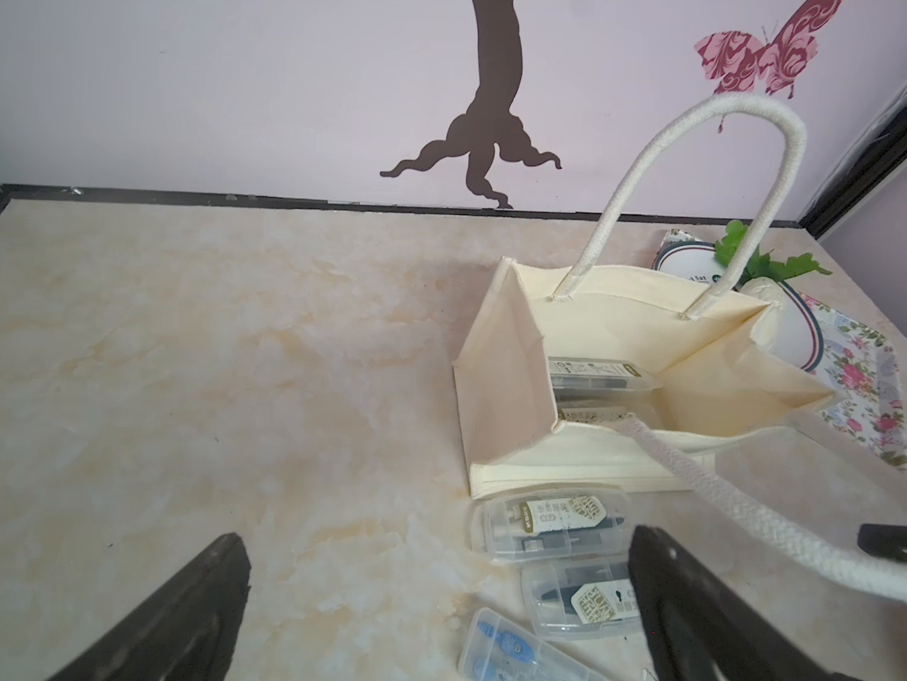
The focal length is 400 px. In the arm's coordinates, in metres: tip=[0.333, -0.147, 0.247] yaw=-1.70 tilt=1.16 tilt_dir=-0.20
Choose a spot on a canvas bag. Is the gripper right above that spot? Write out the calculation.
Canvas bag: at (692, 331)
Going straight down, the gripper lands at: (384, 639)
Offset right in the image ≈ 0.242 m
Offset up in the image ≈ 0.195 m
Image right, in the arm's axes = (cos(yaw), sin(yaw)) = (cos(-1.70), sin(-1.70)) = (-0.129, -0.992)
Image up, in the arm's axes = (-sin(yaw), cos(yaw)) = (0.992, -0.129)
Move = offset right × image right + offset up × image up = 0.242 × (-0.129, -0.992) + 0.195 × (0.992, -0.129) = (0.162, -0.265) m
Target = tip + move = (0.333, -0.147) + (0.162, -0.265) = (0.495, -0.412) m
Distance to move = √(0.162² + (-0.265)²) = 0.311 m
Lined up (within 0.02 m)? 0.311 ≥ 0.02, so no
